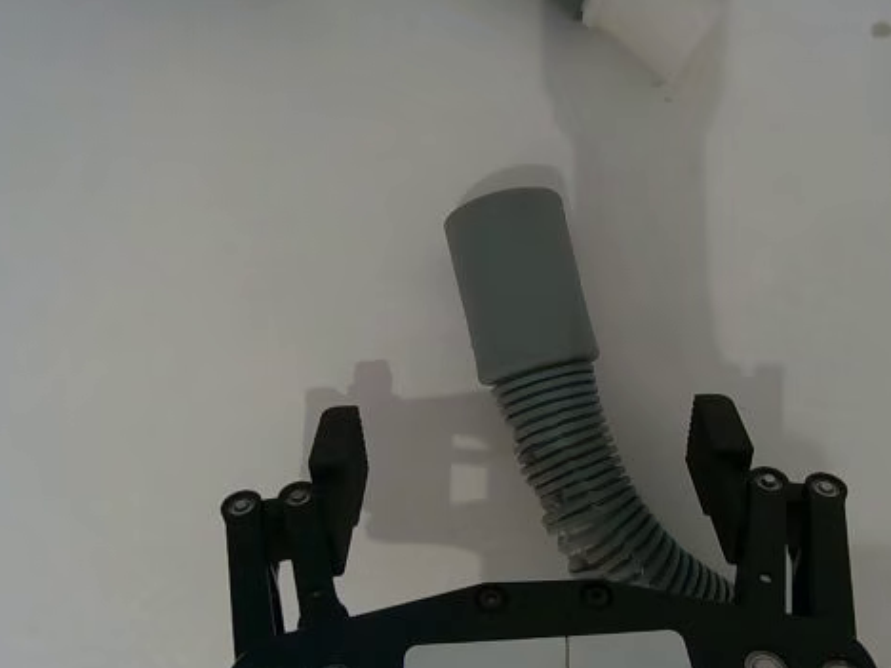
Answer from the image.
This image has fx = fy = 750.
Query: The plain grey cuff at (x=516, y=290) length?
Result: 37 millimeters, roughly.
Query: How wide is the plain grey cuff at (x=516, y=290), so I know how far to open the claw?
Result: It's about 24 millimeters across.
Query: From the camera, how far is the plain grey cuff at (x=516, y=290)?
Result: It's 145 millimeters away.
